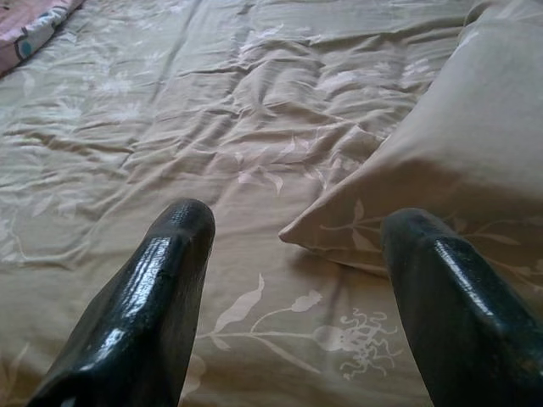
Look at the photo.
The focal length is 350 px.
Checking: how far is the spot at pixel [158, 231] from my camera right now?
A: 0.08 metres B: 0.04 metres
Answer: A
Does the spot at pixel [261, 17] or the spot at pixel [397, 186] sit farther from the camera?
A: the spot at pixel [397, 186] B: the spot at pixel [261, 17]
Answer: B
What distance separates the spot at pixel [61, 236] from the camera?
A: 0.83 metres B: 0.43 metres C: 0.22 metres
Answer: B
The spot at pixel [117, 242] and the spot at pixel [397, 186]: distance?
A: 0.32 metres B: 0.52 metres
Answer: A
